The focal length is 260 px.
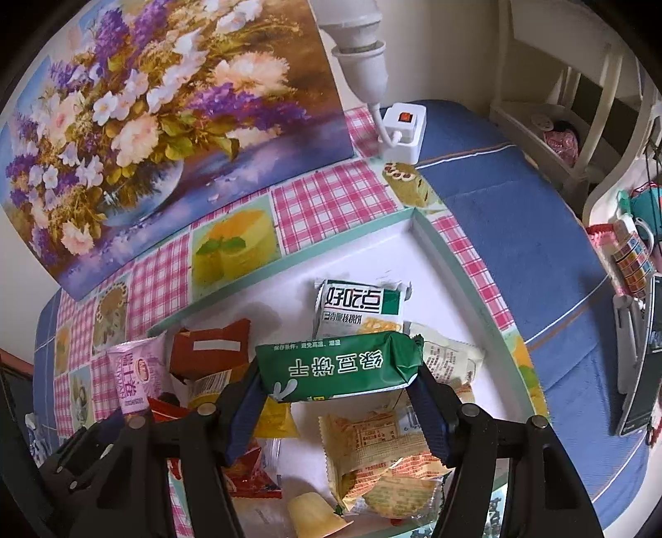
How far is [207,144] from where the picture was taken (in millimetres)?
230

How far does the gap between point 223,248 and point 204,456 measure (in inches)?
9.94

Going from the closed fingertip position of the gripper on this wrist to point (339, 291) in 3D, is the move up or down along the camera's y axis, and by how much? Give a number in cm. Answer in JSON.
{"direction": "up", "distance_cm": 3.6}

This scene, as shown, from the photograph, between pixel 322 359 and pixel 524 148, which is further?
pixel 524 148

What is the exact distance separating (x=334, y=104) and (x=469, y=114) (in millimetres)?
247

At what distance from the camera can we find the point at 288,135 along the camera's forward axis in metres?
0.249

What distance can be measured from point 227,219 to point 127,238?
0.573 feet

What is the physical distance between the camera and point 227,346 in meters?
0.193

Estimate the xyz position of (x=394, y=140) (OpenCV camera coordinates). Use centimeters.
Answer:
(6.4, -16.2, 23.2)

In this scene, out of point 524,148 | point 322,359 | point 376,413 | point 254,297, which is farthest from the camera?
point 524,148

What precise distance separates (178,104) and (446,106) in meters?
0.403

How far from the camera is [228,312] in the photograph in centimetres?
22.8

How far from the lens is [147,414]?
12.5cm

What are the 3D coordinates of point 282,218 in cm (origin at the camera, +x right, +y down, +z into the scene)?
(-5.8, -8.0, 26.6)

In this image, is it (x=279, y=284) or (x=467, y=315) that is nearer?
(x=467, y=315)

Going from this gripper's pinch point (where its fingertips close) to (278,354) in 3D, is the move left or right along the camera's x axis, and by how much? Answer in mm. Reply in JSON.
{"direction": "left", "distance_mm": 25}

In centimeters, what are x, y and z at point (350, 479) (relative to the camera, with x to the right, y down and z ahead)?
(0.8, 9.8, 10.6)

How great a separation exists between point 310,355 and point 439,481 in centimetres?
12.1

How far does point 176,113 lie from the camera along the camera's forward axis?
188 millimetres

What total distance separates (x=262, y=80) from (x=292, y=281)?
22.1 centimetres

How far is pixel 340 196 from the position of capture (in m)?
0.264

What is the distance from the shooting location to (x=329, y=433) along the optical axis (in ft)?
0.456

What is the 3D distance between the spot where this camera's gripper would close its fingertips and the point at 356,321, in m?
0.051

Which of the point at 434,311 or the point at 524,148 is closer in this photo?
the point at 434,311

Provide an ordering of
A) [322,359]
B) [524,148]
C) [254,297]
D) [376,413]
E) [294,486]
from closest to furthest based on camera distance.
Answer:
[322,359], [376,413], [294,486], [254,297], [524,148]

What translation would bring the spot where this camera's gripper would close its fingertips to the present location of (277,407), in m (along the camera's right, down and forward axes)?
(-0.040, 0.040, 0.023)

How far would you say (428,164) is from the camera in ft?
0.866
